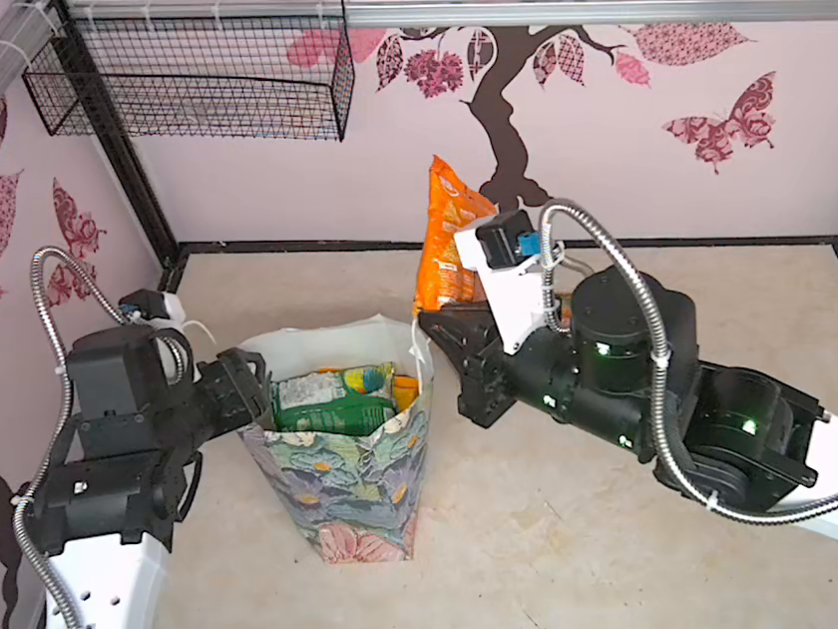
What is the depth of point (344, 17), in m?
0.925
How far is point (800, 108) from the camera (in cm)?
111.2
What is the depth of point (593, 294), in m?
0.430
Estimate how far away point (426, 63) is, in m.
1.026
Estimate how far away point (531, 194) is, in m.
1.208
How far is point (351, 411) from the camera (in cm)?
80.6
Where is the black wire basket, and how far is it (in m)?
(164, 56), 0.961 m
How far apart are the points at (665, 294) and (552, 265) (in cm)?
8.0
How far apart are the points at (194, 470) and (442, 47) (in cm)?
66.5
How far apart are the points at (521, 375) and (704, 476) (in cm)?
13.9
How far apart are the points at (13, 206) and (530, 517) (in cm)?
73.6
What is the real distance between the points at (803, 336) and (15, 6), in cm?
115.2
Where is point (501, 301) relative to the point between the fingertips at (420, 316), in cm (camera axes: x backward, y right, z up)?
9.2, 6.2, 1.1
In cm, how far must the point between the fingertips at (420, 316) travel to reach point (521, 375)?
11.7
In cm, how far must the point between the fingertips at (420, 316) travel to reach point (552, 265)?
15.1
